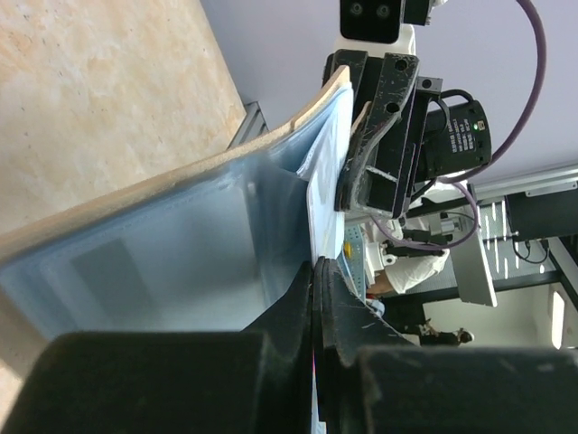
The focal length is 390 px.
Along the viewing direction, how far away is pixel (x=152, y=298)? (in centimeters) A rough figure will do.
13 cm
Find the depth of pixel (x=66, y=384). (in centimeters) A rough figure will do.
3 cm
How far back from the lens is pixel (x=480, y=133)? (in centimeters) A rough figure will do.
30 cm
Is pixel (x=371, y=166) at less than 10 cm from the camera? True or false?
false
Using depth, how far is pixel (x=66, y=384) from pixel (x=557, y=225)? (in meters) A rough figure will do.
1.05 m
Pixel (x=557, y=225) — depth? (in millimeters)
857 mm
